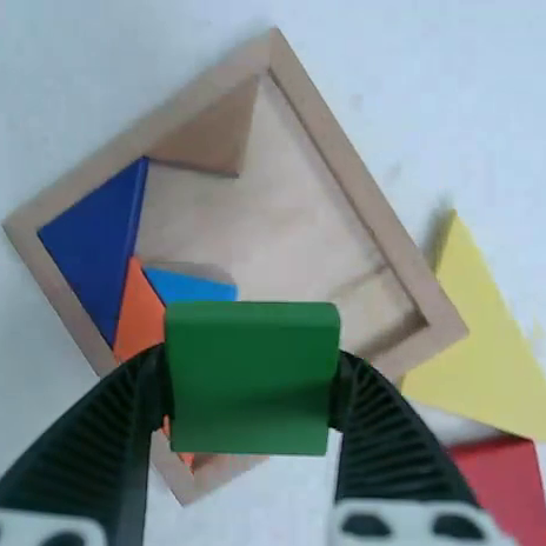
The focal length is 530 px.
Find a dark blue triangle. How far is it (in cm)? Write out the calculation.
Position in the image: (97, 253)
Edge pixels: (38, 235), (133, 254)
Size in pixels = sqrt((133 - 38)^2 + (254 - 235)^2) = 97 px
Physical size: about 3.5 cm
Distance from the camera = focal length * physical size / size in pixels = 530 * 3.5 / 97 = 19.1 cm
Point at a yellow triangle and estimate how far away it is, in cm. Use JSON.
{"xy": [480, 353], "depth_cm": 18.8}
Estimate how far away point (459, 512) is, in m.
0.079
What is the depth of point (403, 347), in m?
0.190
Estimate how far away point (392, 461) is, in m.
0.091
